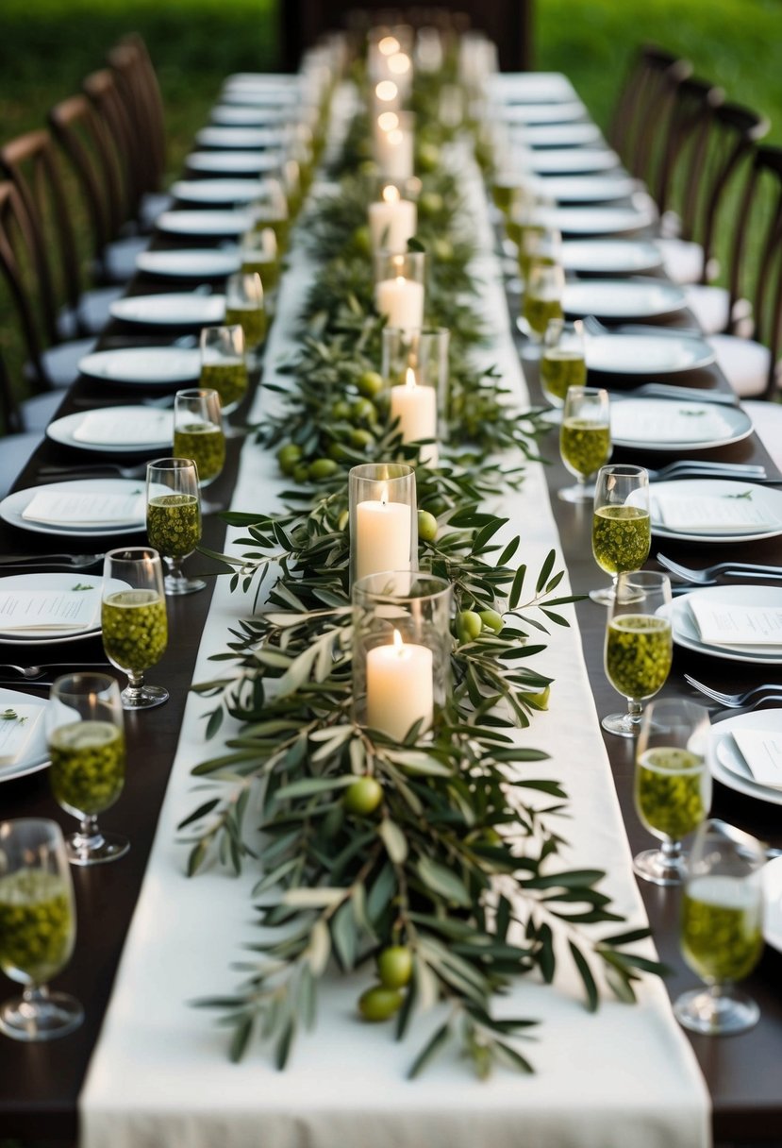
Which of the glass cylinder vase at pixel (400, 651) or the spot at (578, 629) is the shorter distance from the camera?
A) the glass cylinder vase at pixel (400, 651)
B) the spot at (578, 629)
A)
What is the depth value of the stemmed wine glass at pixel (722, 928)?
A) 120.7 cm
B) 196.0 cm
B)
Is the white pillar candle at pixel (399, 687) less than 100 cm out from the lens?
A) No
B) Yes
A)
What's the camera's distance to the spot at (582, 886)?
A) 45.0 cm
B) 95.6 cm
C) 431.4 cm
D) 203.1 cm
D)
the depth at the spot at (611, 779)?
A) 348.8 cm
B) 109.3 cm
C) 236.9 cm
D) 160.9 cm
C)
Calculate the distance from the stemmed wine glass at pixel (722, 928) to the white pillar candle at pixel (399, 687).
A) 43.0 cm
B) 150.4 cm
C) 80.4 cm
A)
